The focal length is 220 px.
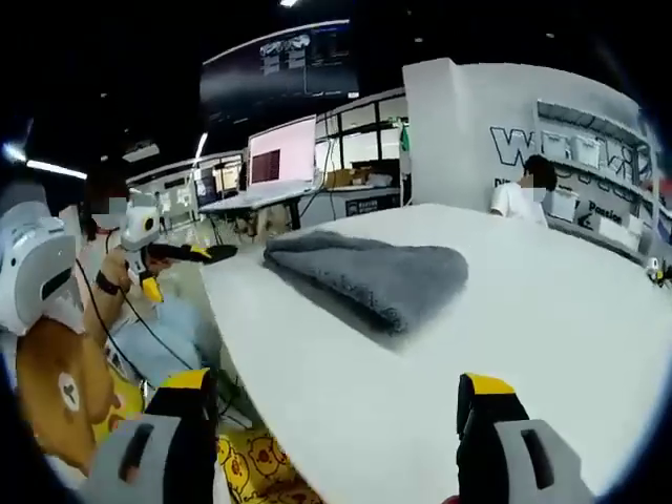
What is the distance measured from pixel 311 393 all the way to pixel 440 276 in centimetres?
21.7

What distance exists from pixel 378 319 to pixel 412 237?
363mm

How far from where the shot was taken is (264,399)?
0.159 m

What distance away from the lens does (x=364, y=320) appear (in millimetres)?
256

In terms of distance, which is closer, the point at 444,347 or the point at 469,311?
the point at 444,347

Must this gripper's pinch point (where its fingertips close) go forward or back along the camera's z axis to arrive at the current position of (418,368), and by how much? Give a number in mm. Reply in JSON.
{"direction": "forward", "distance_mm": 53}

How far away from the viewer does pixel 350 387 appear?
0.170 meters

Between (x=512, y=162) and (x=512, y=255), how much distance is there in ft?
9.465

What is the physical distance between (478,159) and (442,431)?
329.3 centimetres

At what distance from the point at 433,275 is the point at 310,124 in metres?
0.642

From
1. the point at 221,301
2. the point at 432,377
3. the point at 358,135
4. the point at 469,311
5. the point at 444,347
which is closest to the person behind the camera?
the point at 432,377

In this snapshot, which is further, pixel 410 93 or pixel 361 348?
pixel 410 93

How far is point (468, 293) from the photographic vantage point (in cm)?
28.5

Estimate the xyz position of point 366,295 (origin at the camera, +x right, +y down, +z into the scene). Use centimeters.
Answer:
(3.1, 3.1, 24.4)

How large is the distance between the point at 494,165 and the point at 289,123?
9.549 ft

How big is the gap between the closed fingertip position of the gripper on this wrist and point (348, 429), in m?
0.065

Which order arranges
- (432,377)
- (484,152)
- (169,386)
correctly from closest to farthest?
(169,386), (432,377), (484,152)

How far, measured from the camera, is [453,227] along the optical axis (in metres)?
0.643

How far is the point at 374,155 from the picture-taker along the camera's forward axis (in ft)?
12.922

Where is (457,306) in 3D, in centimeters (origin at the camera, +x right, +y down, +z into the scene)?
(15.8, 5.2, 26.1)

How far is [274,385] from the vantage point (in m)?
0.174

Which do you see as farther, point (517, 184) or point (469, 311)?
point (517, 184)

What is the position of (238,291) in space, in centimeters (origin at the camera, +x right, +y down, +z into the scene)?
(-17.2, 4.1, 34.9)

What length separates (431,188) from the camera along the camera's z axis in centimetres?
286.4

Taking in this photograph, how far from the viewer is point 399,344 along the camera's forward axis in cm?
21.3

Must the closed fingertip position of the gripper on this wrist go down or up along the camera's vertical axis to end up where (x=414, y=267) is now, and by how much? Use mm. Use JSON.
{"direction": "up", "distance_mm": 56}

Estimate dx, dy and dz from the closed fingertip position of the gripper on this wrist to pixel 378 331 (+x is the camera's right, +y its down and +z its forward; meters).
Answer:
(0.033, 0.016, 0.109)
